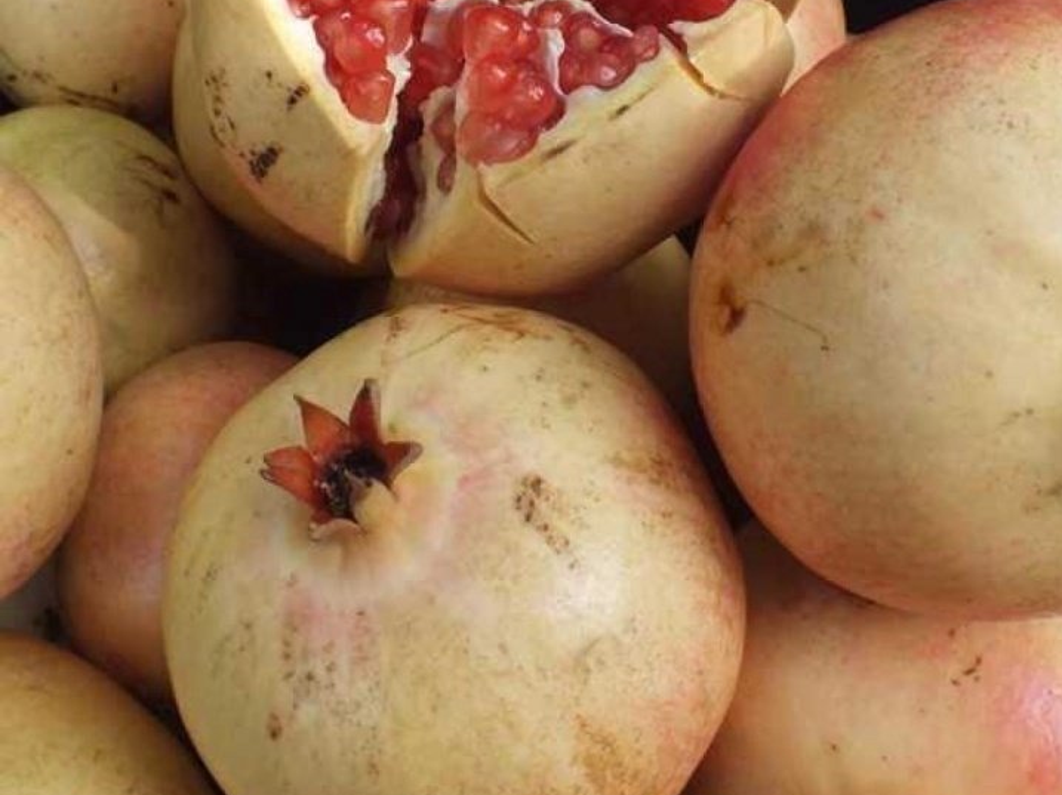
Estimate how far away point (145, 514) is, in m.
0.343
